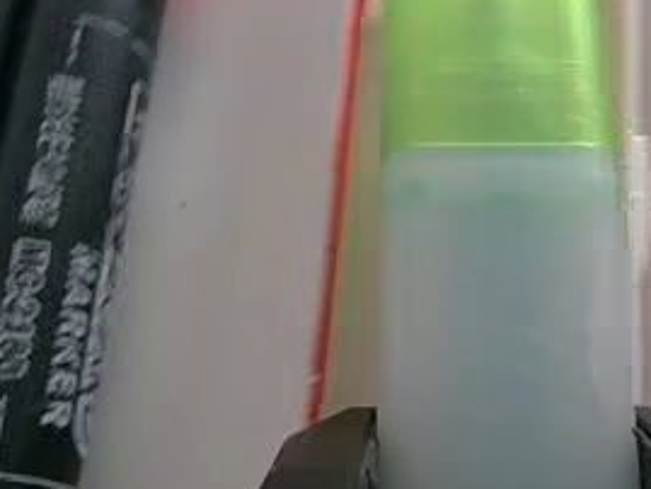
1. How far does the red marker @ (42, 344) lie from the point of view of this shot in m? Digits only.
0.123
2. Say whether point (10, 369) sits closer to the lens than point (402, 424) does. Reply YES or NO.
NO
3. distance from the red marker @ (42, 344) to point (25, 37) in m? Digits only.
0.043
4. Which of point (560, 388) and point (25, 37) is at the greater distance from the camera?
point (25, 37)
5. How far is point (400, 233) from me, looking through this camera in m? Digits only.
0.096
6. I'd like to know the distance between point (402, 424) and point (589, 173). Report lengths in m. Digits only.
0.031
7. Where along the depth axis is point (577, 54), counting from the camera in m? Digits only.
0.099
